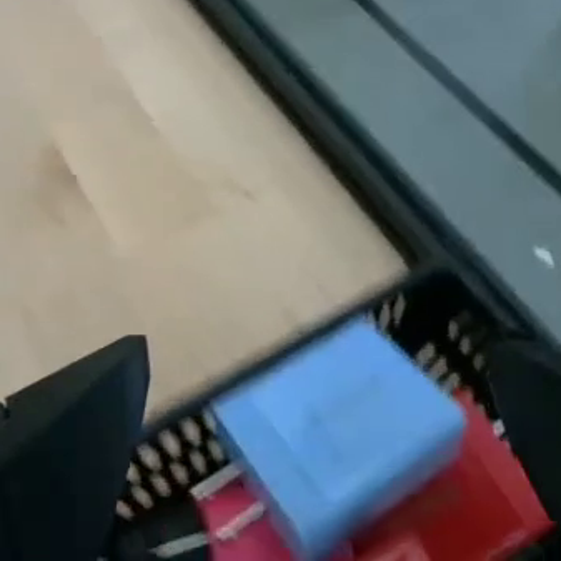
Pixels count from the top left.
Operator: Do you know how far the fingertips are from the light-blue block located at (338, 420) (cm)? Roughly is fine.
Robot: 4 centimetres
